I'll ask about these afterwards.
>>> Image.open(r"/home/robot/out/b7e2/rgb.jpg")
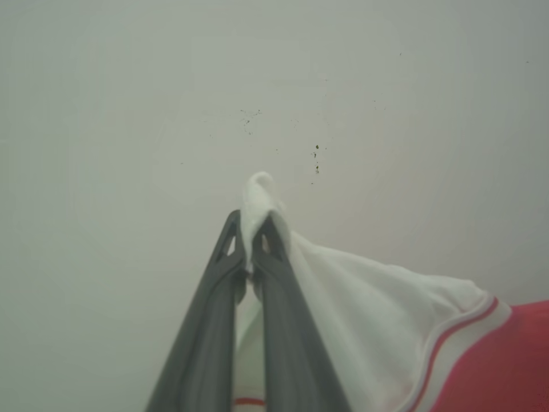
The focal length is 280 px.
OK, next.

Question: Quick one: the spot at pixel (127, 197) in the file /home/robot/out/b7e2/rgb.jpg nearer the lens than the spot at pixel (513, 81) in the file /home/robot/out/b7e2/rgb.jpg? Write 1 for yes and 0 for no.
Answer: 1

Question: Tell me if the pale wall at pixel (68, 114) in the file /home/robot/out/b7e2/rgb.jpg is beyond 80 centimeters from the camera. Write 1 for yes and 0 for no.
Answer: 0

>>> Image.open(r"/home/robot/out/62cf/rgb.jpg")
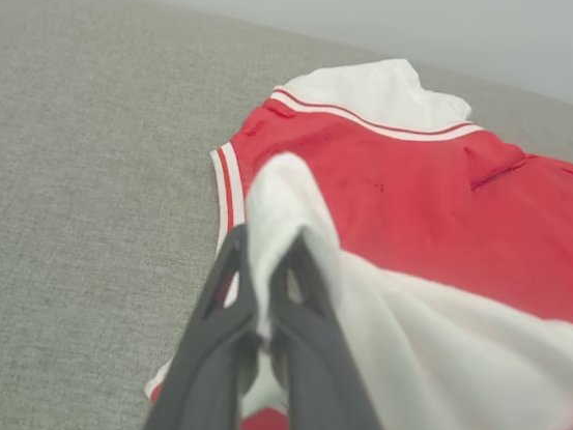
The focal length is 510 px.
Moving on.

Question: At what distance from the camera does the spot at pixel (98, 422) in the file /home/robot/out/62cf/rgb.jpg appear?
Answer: From where the picture was taken, the spot at pixel (98, 422) in the file /home/robot/out/62cf/rgb.jpg is about 21.2 centimeters away.

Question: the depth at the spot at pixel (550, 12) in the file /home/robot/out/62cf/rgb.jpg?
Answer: The spot at pixel (550, 12) in the file /home/robot/out/62cf/rgb.jpg lies at roughly 62.6 centimeters from the camera.

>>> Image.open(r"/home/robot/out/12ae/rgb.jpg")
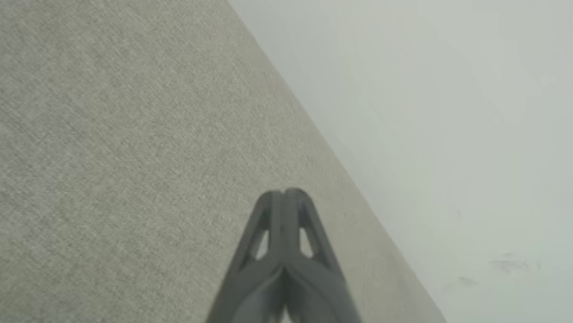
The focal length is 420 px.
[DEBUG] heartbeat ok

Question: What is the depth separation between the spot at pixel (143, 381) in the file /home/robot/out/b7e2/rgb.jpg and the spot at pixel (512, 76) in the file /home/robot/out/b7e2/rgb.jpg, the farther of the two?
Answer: The distance from the camera to the spot at pixel (512, 76) in the file /home/robot/out/b7e2/rgb.jpg minus the distance to the spot at pixel (143, 381) in the file /home/robot/out/b7e2/rgb.jpg comes out to 13.5 centimeters.

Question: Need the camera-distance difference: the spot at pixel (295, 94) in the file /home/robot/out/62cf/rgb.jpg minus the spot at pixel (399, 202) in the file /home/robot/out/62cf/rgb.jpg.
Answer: Relative to the camera, the spot at pixel (295, 94) in the file /home/robot/out/62cf/rgb.jpg is deeper than the spot at pixel (399, 202) in the file /home/robot/out/62cf/rgb.jpg by 5.5 centimeters.

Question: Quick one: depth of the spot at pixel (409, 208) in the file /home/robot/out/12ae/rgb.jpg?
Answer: The estimated depth of the spot at pixel (409, 208) in the file /home/robot/out/12ae/rgb.jpg from the camera is 79.5 centimeters.

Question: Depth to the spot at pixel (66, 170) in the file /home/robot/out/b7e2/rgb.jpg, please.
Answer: The depth of the spot at pixel (66, 170) in the file /home/robot/out/b7e2/rgb.jpg is 34.7 centimeters.

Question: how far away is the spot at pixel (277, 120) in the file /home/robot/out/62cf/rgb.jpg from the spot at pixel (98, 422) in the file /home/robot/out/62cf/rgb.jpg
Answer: The estimated distance from the spot at pixel (277, 120) in the file /home/robot/out/62cf/rgb.jpg to the spot at pixel (98, 422) in the file /home/robot/out/62cf/rgb.jpg is 21.4 centimeters.

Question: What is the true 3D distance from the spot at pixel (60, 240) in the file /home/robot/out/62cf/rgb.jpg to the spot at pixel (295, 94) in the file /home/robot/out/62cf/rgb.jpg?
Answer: Going straight from the spot at pixel (60, 240) in the file /home/robot/out/62cf/rgb.jpg to the spot at pixel (295, 94) in the file /home/robot/out/62cf/rgb.jpg covers 19.8 centimeters.

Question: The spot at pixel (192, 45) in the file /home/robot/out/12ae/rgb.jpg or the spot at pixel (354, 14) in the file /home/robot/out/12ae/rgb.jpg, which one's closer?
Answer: Between the spot at pixel (354, 14) in the file /home/robot/out/12ae/rgb.jpg and the spot at pixel (192, 45) in the file /home/robot/out/12ae/rgb.jpg, the one that comes first in depth is the spot at pixel (192, 45) in the file /home/robot/out/12ae/rgb.jpg.

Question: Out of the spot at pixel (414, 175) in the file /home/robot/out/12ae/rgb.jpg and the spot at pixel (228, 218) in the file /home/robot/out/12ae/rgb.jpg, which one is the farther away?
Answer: Of the pair the spot at pixel (414, 175) in the file /home/robot/out/12ae/rgb.jpg and the spot at pixel (228, 218) in the file /home/robot/out/12ae/rgb.jpg, the one farther out is the spot at pixel (414, 175) in the file /home/robot/out/12ae/rgb.jpg.

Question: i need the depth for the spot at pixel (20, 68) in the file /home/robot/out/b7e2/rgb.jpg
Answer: The distance from the camera to the spot at pixel (20, 68) in the file /home/robot/out/b7e2/rgb.jpg is 36.5 centimeters.

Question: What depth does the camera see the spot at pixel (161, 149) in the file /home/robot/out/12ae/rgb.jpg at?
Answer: The spot at pixel (161, 149) in the file /home/robot/out/12ae/rgb.jpg is at a depth of 24.7 centimeters.

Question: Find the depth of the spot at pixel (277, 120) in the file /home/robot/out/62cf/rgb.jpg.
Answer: The spot at pixel (277, 120) in the file /home/robot/out/62cf/rgb.jpg has a depth from the camera of 34.6 centimeters.

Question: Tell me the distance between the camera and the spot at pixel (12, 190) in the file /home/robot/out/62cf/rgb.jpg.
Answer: The camera sees the spot at pixel (12, 190) in the file /home/robot/out/62cf/rgb.jpg at a depth of 27.3 centimeters.

